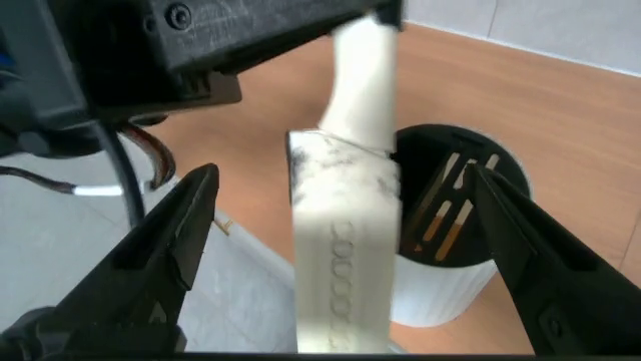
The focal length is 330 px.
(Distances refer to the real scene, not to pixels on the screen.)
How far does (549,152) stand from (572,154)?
0.031 metres

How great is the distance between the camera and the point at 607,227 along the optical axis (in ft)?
1.373

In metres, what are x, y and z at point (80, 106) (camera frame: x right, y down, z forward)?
(-0.083, -0.025, 0.113)

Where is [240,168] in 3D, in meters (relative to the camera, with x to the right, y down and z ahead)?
(-0.142, -0.017, 0.600)

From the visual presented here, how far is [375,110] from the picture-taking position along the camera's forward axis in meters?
0.126

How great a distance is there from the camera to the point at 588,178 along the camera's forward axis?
1.512 ft

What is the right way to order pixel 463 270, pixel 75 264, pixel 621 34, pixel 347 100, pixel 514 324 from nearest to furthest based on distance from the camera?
pixel 347 100 → pixel 463 270 → pixel 514 324 → pixel 621 34 → pixel 75 264

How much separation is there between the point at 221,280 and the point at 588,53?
137.4 cm

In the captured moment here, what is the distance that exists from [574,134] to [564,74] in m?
0.148

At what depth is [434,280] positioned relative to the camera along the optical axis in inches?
10.28

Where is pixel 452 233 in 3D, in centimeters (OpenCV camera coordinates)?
(10.6, 4.3, 25.5)

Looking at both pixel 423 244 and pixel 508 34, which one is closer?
pixel 423 244

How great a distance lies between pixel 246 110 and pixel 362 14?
59.7 cm

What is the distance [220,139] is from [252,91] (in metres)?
0.145

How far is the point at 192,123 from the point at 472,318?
2.054ft

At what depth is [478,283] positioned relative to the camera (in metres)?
0.283

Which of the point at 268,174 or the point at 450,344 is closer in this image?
the point at 450,344

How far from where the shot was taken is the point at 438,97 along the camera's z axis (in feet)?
1.994

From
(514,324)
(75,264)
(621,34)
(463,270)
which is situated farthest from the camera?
(75,264)

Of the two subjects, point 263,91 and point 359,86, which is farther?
point 263,91

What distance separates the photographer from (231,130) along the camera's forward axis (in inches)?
26.24

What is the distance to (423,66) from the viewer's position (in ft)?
2.188

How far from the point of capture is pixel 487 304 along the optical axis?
393 millimetres
